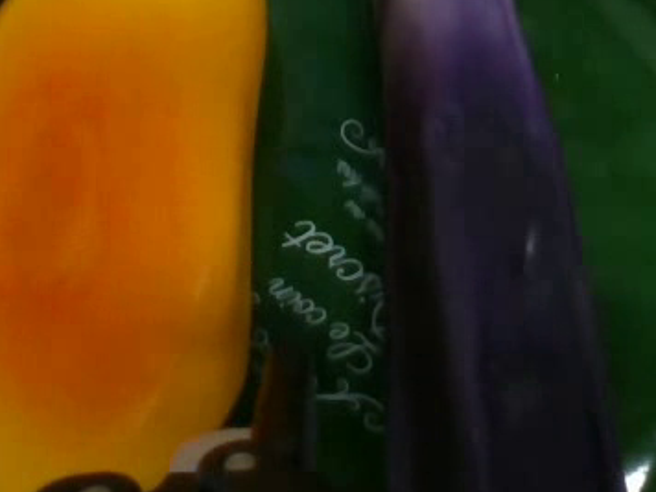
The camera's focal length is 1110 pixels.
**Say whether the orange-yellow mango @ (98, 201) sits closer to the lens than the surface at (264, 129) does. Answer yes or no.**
Yes

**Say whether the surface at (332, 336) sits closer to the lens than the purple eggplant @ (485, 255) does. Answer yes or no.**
No

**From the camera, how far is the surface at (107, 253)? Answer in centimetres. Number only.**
21.5

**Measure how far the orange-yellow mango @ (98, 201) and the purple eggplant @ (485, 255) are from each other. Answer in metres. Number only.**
0.075

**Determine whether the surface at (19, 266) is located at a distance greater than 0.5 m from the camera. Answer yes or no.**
No

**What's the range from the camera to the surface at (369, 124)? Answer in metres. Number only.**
0.254

